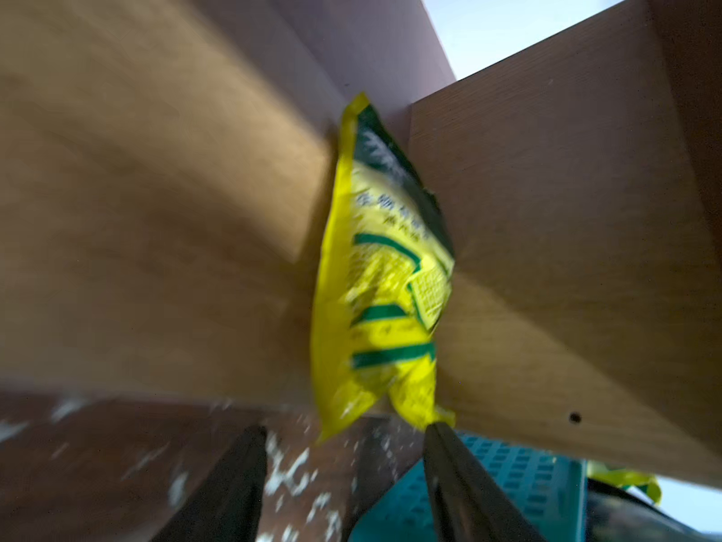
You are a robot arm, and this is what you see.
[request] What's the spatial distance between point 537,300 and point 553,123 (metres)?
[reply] 0.101 m
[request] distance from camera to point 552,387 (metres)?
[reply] 0.158 m
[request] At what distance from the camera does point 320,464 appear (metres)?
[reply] 0.155 m
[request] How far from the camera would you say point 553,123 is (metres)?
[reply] 0.188 m
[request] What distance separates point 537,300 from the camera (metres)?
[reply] 0.169 m
